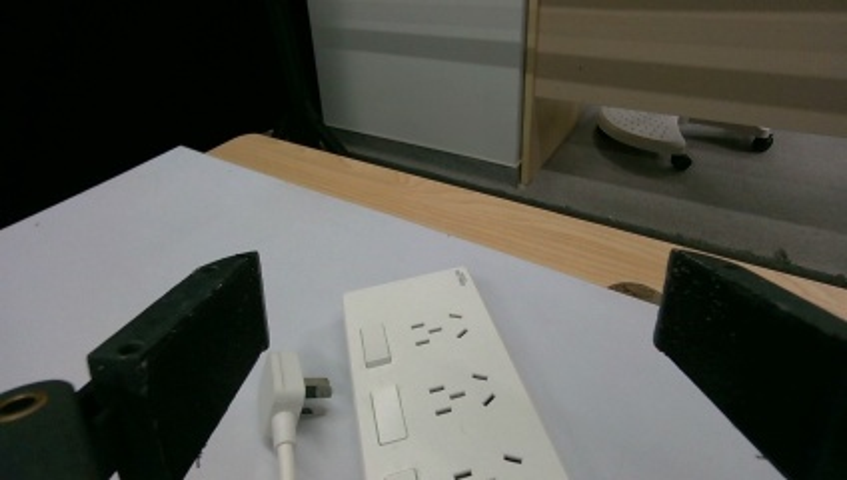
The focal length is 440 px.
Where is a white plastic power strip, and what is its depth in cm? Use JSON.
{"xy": [450, 427], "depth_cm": 20.5}
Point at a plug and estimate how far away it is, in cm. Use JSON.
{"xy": [286, 389], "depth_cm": 21.7}
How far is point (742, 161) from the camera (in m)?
1.606
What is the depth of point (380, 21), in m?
1.522
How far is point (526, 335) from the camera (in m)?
0.275
